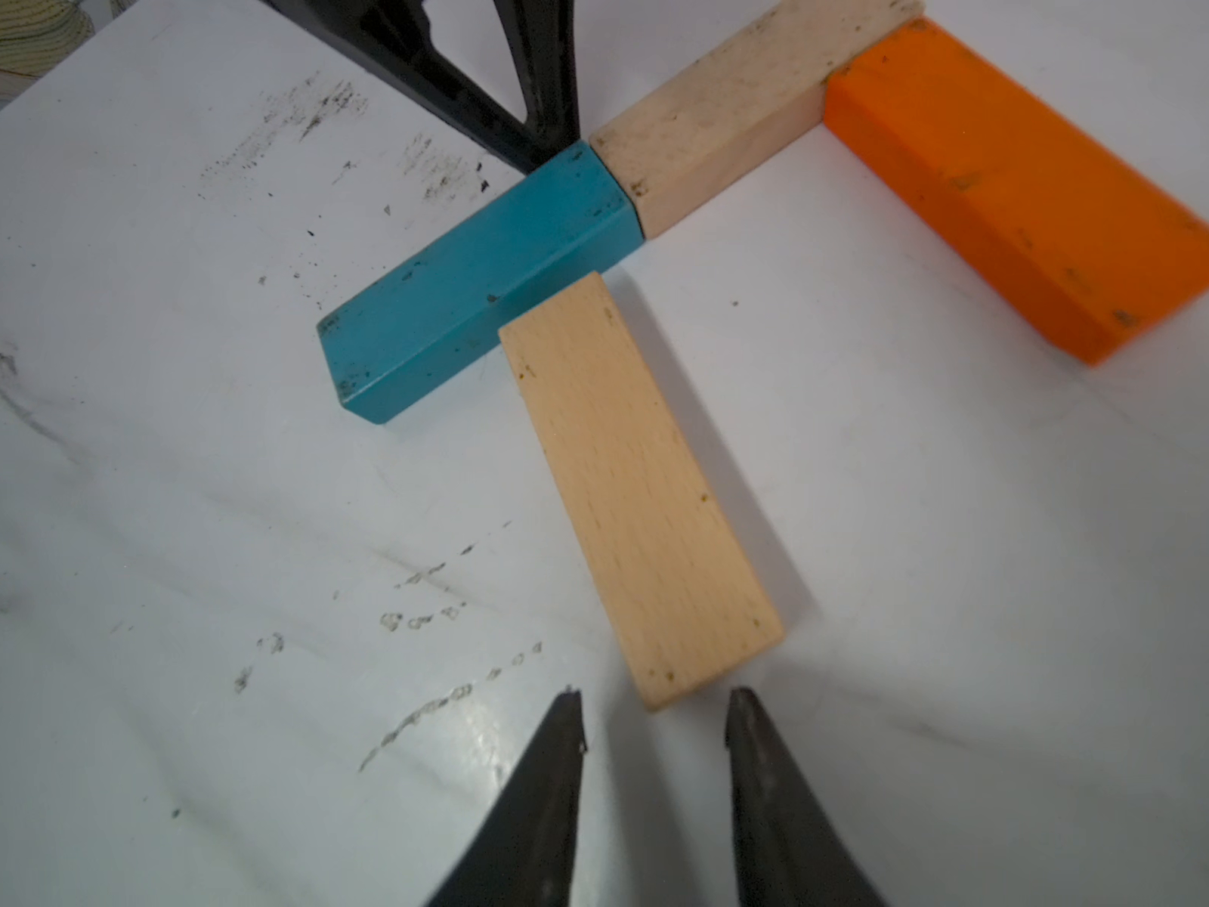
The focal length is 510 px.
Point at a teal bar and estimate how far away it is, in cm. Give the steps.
Position in the image: (476, 292)
Opposite edges: (334, 385), (619, 186)
Size in pixels = sqrt((619 - 334)**2 + (385 - 186)**2) = 348 px
Real size ~ 8.7 cm
Distance from the camera = focal length * real size / size in pixels = 510 * 8.7 / 348 = 12.8 cm
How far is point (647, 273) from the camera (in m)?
0.137
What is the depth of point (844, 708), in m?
0.096
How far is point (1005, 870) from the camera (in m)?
0.084
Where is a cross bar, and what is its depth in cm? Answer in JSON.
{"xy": [632, 488], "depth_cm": 10.5}
